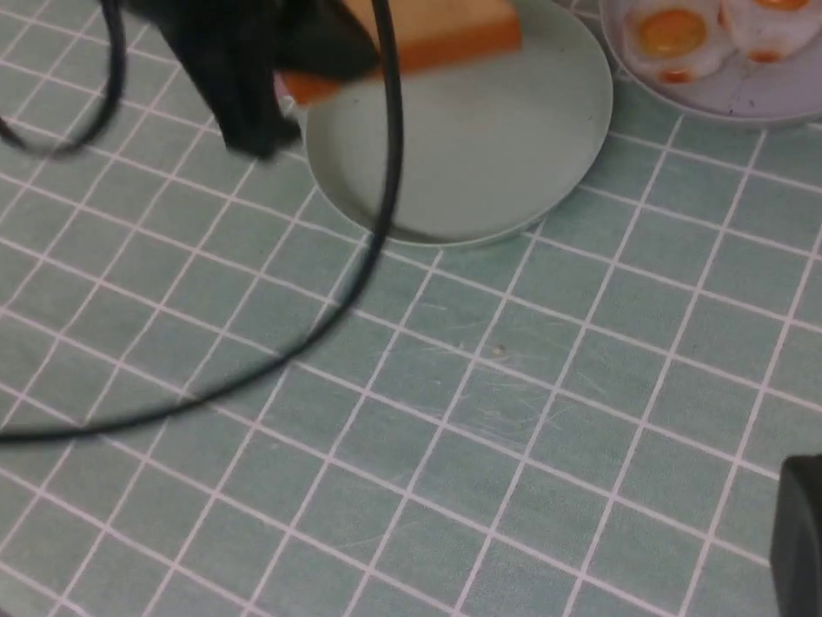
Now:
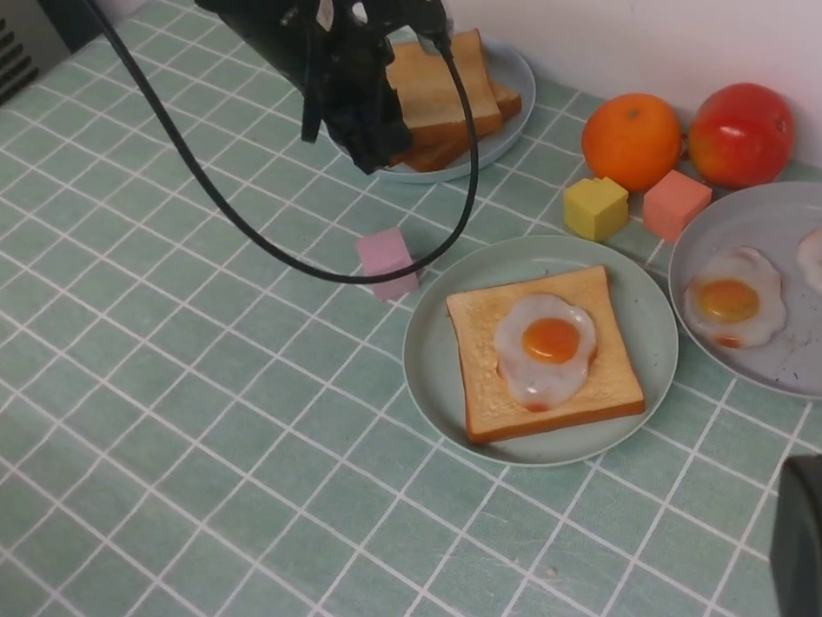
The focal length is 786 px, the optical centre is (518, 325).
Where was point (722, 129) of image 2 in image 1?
out of view
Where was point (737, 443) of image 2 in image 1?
[688, 186]
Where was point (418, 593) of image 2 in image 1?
[361, 394]
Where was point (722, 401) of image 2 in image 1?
[668, 144]
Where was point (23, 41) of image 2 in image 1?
out of view
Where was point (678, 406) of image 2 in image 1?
[619, 159]
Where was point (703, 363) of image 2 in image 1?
[645, 107]
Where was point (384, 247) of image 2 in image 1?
hidden
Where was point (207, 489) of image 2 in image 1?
[120, 327]
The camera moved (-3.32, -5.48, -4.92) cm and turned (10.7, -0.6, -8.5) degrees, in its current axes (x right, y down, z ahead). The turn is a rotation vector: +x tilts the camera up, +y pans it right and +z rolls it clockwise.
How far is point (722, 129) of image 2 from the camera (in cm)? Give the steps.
In image 1: out of view, so can't triangulate
Depth ≈ 56.4 cm
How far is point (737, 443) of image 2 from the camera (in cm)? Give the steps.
In image 1: (688, 186)
Lens distortion: small
Without the rotation = (688, 186) rotated by (-10.7, 0.6, 8.5) degrees = (702, 360)
Disparity in y = 360 − 443 = -83 px
Pixels from centre = 360 − 325 = 35 px
Depth = (focal length × move down − pixels from centre × move ahead) / disparity = (786 × (-5.48) − 35 × (-4.92)) / (-83) = (-4307.28 − (-172.2)) / (-83) = -4135.08 / (-83) = 49.8 cm
